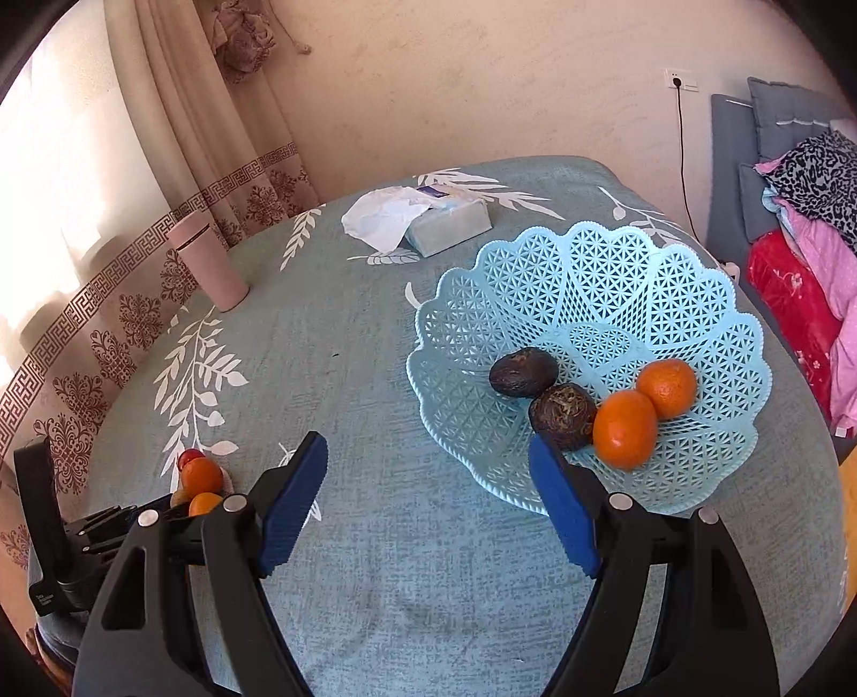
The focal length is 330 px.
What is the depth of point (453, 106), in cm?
89.9
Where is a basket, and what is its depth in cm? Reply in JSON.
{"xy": [596, 296], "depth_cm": 22.9}
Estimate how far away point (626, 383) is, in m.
0.18
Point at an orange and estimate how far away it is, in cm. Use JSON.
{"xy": [626, 420], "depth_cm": 13.7}
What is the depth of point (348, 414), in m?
0.24
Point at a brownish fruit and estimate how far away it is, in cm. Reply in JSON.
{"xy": [528, 371], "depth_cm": 18.4}
